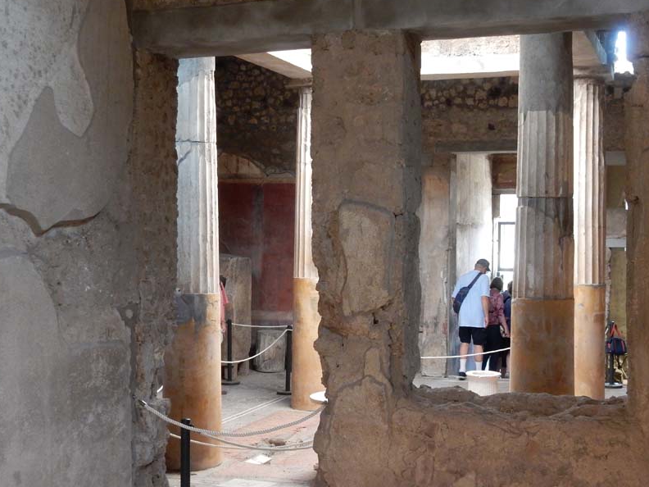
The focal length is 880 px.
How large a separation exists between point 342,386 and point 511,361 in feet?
13.7

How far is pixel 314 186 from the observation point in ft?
11.0

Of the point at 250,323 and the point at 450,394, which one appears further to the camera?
the point at 250,323

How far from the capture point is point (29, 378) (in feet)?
9.80

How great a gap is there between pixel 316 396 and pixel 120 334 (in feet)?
10.4

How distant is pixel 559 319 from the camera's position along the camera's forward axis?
23.2ft

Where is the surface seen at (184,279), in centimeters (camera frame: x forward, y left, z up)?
(722, 114, -30)

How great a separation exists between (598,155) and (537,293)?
1923 millimetres

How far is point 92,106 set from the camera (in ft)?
10.9

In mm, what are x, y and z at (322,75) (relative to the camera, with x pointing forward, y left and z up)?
(3356, 7, 636)

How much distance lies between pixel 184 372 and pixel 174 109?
3.63 m

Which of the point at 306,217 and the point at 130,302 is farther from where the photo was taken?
the point at 306,217

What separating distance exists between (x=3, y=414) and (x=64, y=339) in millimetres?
396

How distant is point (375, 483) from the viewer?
3241 mm

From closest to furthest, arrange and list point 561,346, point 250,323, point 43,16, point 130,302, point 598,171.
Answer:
point 43,16 → point 130,302 → point 561,346 → point 598,171 → point 250,323

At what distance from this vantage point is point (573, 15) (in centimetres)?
306

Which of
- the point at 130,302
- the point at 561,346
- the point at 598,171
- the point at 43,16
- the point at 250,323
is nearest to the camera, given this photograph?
the point at 43,16

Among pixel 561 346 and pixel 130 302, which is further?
pixel 561 346

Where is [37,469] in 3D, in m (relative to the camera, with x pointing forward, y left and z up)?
(3.01, 0.97, -0.77)

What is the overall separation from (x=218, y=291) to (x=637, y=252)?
4.83 metres

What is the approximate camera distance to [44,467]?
305 centimetres

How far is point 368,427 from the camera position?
128 inches

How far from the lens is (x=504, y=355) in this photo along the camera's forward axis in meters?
11.6
